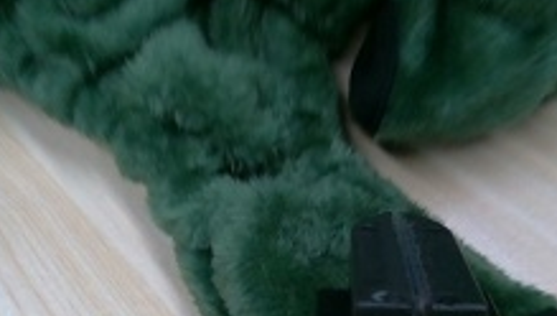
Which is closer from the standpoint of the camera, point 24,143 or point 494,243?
point 494,243

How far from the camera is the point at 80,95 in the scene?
15.6 cm

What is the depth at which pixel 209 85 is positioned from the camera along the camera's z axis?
129 mm

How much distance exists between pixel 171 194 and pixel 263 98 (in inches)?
1.22

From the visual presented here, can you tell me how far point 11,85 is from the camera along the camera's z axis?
7.53 inches

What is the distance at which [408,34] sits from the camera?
5.84 inches

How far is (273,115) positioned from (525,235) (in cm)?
7.6

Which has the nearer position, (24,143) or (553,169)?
(553,169)

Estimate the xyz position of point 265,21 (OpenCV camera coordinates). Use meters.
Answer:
(-0.003, -0.038, 0.161)

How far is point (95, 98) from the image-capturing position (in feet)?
0.497

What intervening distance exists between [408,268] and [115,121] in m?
0.090

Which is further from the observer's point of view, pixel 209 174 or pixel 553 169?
pixel 553 169

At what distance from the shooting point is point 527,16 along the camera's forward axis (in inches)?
5.39

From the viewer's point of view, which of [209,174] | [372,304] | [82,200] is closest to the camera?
[372,304]

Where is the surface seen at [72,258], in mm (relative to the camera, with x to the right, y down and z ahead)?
(-57, 28, 159)

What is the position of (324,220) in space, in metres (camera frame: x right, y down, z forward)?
(0.009, 0.012, 0.106)

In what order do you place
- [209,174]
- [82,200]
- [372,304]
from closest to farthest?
[372,304]
[209,174]
[82,200]

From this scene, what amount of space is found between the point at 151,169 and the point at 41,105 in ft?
0.195

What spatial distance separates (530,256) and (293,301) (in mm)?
79

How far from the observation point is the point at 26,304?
153 millimetres

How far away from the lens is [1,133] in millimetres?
186

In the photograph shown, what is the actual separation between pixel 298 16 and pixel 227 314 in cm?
8.8

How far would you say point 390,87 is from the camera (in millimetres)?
142
